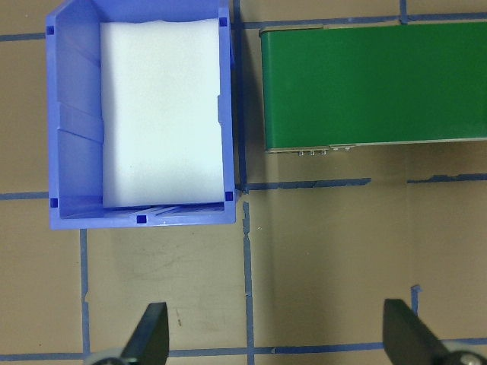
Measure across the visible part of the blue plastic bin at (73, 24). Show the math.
Real size ≈ 21.3 cm
Opposite edges: (48, 115), (230, 109)
Apparent size = √((230 − 48)² + (115 − 109)²) = 182 px
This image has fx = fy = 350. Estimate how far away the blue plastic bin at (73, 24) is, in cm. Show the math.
Distance from the camera = focal length × real size ÷ apparent size = 350 × 21.3 ÷ 182 = 41.0 cm
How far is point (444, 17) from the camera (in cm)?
51.2
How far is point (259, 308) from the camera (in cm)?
51.7
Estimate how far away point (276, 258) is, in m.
0.517
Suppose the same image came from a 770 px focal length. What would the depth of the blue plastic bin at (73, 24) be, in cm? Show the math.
Distance from the camera = focal length × real size ÷ apparent size = 770 × 21.3 ÷ 182 = 90.1 cm
